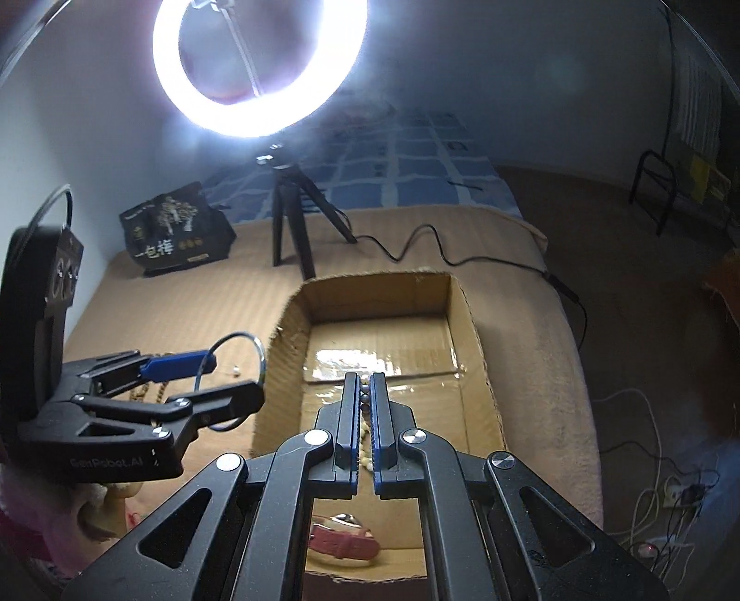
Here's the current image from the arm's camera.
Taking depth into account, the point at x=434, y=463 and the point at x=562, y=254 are 104 cm apart.
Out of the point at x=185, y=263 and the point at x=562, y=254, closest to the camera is the point at x=185, y=263.
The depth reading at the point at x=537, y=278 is 34 cm.
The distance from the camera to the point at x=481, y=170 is 60 cm.
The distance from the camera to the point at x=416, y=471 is 7 cm.
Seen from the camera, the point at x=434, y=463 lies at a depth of 7 cm.
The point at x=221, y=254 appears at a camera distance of 46 cm.
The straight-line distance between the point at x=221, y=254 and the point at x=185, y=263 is 8 cm.
